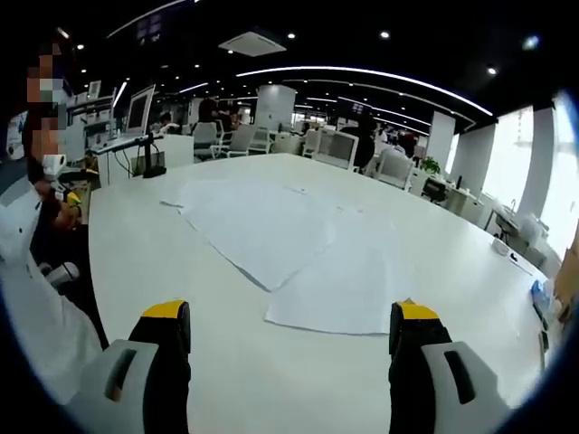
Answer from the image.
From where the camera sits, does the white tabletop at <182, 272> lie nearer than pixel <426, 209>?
Yes.
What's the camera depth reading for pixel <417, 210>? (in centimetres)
64.0
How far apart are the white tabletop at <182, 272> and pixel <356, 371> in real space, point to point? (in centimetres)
25.9
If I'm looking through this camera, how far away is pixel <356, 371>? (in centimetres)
14.7
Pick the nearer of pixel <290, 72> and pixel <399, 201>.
pixel <399, 201>
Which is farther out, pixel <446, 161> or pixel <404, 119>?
pixel <404, 119>
